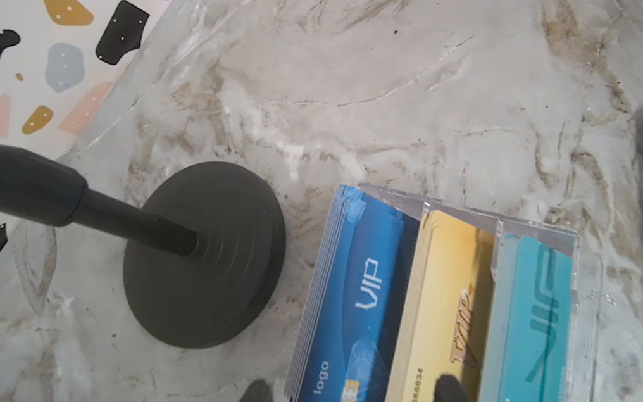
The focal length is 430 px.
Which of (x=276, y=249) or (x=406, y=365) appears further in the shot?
(x=276, y=249)

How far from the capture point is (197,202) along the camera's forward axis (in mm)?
291

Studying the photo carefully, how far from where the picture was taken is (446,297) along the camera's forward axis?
0.612 feet

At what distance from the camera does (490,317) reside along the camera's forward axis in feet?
0.59

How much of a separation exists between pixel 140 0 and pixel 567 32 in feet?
1.18

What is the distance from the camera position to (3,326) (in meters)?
0.34

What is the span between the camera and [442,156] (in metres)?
0.26

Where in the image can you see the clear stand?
(581, 264)

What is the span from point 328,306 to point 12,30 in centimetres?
32.1

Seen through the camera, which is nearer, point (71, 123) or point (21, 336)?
point (21, 336)

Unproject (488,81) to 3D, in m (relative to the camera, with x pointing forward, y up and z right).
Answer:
(0.259, 0.071, 0.107)

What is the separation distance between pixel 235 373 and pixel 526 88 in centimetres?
23.8

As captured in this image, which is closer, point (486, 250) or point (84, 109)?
point (486, 250)

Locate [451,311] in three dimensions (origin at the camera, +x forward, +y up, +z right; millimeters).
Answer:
(187, -44, 57)

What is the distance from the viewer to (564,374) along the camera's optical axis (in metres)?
0.20

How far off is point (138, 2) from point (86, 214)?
264mm

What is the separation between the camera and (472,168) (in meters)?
0.25

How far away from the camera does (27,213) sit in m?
0.18
